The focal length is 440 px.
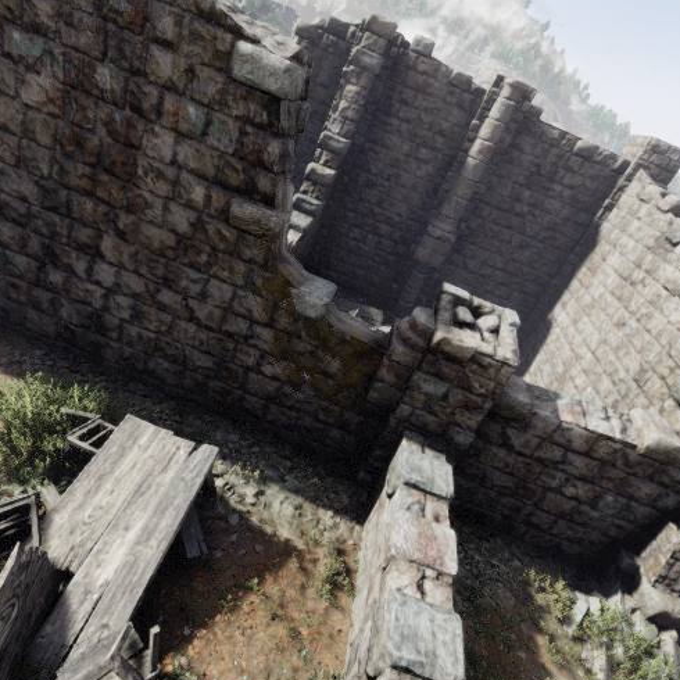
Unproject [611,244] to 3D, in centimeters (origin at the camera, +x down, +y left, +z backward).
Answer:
(-287, -816, -1270)

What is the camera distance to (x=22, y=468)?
20.2 ft

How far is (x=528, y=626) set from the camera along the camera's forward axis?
6.93 metres

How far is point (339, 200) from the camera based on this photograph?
597 inches

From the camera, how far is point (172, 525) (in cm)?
548

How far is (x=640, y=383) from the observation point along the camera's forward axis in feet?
30.7

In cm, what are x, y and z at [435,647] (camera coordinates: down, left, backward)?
(299, -94, -443)

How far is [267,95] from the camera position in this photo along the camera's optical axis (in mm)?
5716

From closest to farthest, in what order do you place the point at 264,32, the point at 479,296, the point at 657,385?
the point at 264,32, the point at 657,385, the point at 479,296

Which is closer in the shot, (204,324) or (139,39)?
(139,39)

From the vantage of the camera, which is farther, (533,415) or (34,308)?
(34,308)

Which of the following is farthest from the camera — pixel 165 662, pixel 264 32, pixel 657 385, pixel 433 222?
pixel 433 222

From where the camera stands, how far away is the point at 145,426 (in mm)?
6422

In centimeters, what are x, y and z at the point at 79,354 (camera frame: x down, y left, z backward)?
(23, 466, -836)

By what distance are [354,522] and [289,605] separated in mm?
1855

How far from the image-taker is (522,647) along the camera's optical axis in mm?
6593

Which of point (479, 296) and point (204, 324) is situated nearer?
point (204, 324)

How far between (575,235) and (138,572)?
49.3 ft

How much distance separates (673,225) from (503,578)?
352 inches

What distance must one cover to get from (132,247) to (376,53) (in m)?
9.47

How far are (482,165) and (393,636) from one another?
12971mm

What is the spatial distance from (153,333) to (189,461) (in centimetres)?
279

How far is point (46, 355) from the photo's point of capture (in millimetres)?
8152
